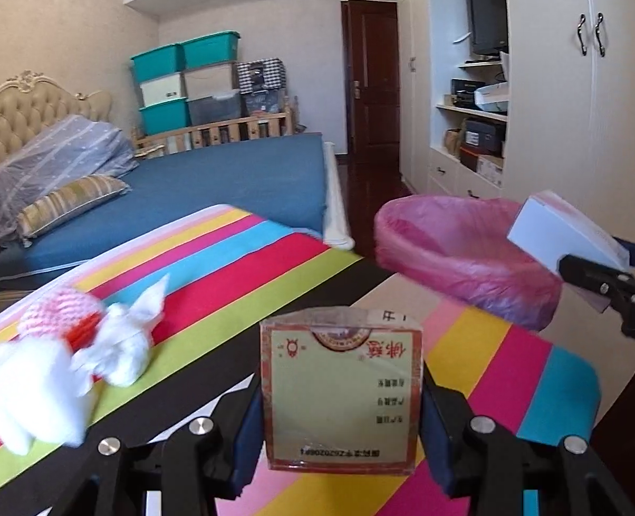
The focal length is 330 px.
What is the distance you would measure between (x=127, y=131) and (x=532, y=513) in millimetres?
3741

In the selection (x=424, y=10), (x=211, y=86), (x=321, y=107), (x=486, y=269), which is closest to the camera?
(x=486, y=269)

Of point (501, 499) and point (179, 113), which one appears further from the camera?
point (179, 113)

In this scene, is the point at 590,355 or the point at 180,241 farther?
the point at 590,355

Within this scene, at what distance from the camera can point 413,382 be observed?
0.293ft

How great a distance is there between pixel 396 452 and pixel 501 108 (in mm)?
1636

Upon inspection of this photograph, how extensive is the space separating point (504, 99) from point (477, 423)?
1580 mm

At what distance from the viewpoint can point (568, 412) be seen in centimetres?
16.0

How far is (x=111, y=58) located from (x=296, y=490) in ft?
12.336

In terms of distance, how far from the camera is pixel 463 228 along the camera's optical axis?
46.9 cm

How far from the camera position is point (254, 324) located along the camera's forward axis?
0.271 meters

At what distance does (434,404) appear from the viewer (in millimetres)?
81

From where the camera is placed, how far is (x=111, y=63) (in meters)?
2.368

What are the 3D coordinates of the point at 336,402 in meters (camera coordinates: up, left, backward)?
(-0.043, -0.005, -0.091)

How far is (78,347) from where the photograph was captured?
228 mm

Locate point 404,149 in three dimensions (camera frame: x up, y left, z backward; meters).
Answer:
(0.991, -0.766, -2.744)

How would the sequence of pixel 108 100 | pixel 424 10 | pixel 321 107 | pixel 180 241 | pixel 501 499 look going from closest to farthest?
pixel 501 499 → pixel 180 241 → pixel 424 10 → pixel 108 100 → pixel 321 107

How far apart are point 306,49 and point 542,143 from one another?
11.494ft

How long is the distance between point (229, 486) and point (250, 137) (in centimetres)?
338.5

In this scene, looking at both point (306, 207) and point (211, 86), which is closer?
point (306, 207)

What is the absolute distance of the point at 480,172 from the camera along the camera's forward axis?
1.322 m

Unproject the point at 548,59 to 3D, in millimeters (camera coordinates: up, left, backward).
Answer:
(637, -685, -671)

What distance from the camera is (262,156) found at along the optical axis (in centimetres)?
158.4
